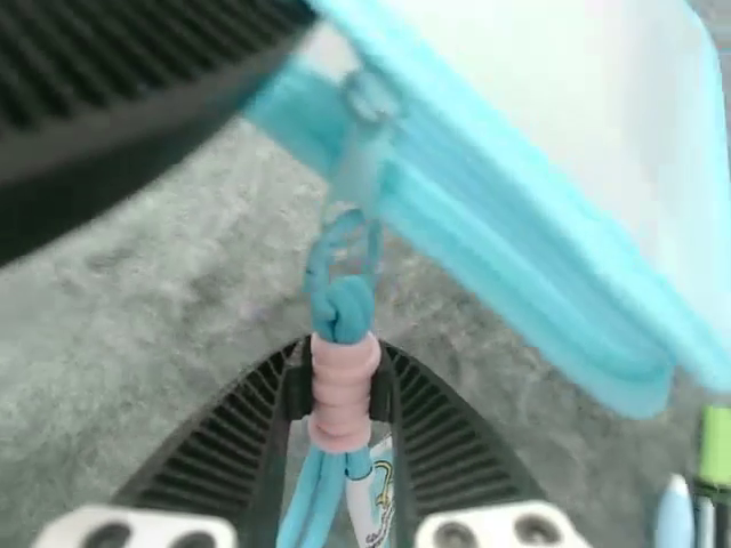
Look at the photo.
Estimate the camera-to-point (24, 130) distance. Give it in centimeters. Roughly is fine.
6
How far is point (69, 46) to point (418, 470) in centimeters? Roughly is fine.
8
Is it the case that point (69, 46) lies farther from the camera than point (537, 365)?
no
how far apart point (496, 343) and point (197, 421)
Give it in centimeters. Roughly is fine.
12
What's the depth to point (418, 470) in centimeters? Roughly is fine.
9
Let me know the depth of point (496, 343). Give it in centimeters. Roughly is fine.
18
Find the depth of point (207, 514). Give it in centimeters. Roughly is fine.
8
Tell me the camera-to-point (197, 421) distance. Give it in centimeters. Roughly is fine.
10
